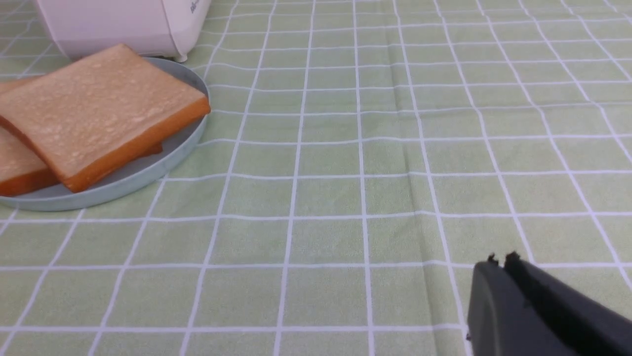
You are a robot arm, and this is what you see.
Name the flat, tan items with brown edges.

Slices of bread

Compute the depth of pixel <178, 288> in camera coordinates. Tell me briefly.

Close to 26.0 cm.

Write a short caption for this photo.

Bread slices on a plate

is the plate near <147, 170> closer than 20 cm to the camera
Reply YES or NO.

NO

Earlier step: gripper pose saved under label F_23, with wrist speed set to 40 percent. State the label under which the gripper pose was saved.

The gripper pose was saved under the label F_23.

am i right that pixel <273, 160> is further from camera than pixel <250, 260>
Reply YES or NO.

YES

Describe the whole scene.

A grayish plate holding slices of bread with brown crusts sits at the left on a pale green surface marked with a grid of white lines. Part of a whitish object stands behind the plate at the top left. A dark gripper part reaches in at the bottom right corner, and the rest of the surface is empty.

Of the two, pixel <613, 52> and pixel <557, 310>, which is closest to the camera? Answer in a sentence.

It looks like pixel <557, 310> is nearer.

